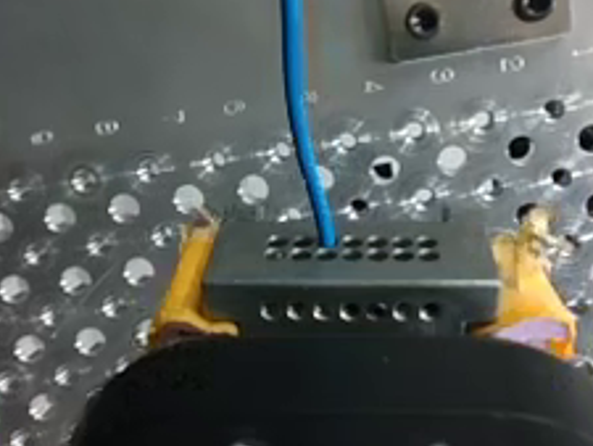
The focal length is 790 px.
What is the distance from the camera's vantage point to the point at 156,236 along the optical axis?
24.5 cm

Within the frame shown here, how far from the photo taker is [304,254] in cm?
11.7

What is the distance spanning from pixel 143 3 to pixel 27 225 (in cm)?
7.7

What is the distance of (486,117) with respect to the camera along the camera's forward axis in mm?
225

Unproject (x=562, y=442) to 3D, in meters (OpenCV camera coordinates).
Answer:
(0.024, 0.020, 0.070)

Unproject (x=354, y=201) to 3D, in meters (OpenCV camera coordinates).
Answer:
(0.018, -0.006, 0.239)

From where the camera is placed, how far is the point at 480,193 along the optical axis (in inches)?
9.07

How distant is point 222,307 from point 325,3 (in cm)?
13.4

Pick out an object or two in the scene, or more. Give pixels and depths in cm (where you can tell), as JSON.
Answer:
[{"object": "dark connector", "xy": [346, 270], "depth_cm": 11.2}, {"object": "blue cable", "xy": [301, 54]}]

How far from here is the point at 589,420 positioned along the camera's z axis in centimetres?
7.4

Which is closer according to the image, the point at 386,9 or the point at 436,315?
the point at 436,315

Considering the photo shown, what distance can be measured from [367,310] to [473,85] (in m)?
0.130

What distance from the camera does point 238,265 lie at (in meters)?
0.115

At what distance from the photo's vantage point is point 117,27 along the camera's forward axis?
9.14 inches

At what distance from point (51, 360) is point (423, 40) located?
153mm

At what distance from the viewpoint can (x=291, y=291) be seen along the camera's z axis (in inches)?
4.36

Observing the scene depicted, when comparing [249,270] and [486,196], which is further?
[486,196]

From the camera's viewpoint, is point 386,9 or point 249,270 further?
point 386,9
